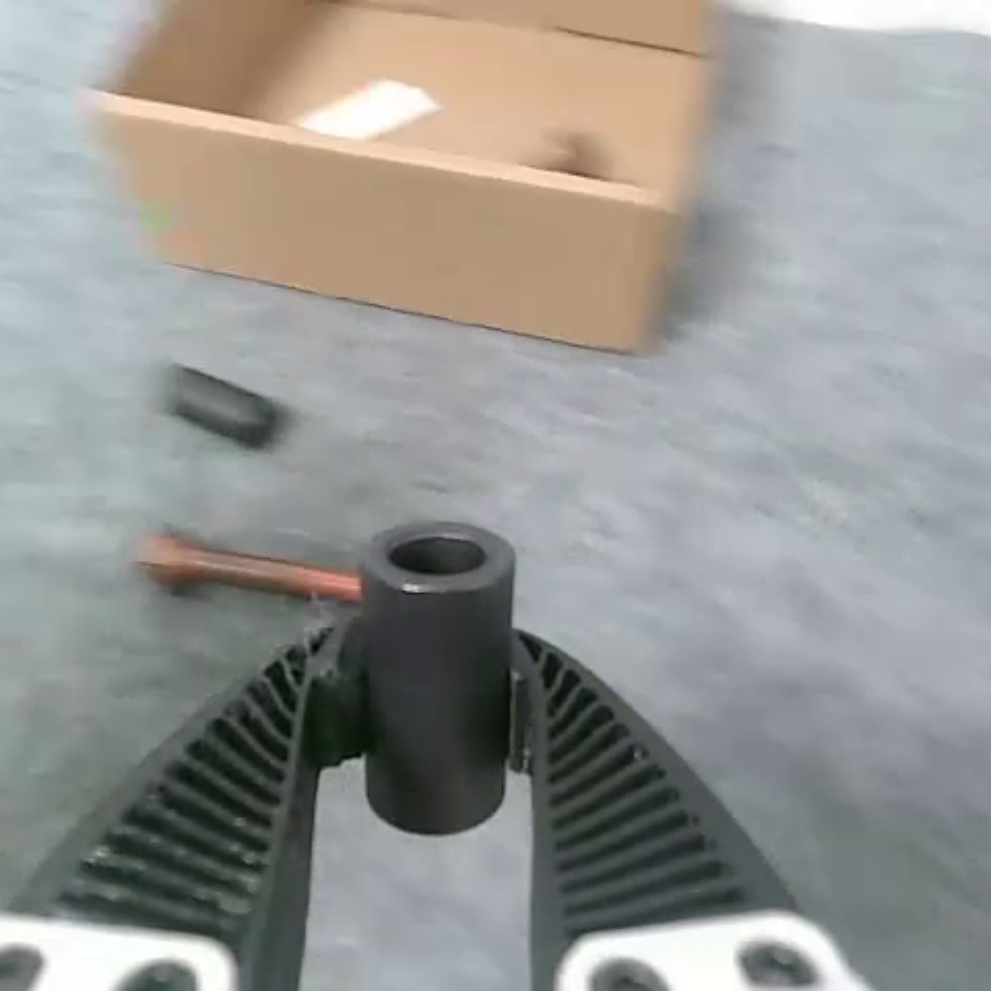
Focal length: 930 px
In this photo, of the cardboard box and the dark cylindrical steel sleeve near (465, 603), the more distant one is the cardboard box.
From the image, the width of the dark cylindrical steel sleeve near (465, 603) is estimated at 0.02 meters.
Based on the photo, the length of the dark cylindrical steel sleeve near (465, 603) is estimated at 0.04 meters.
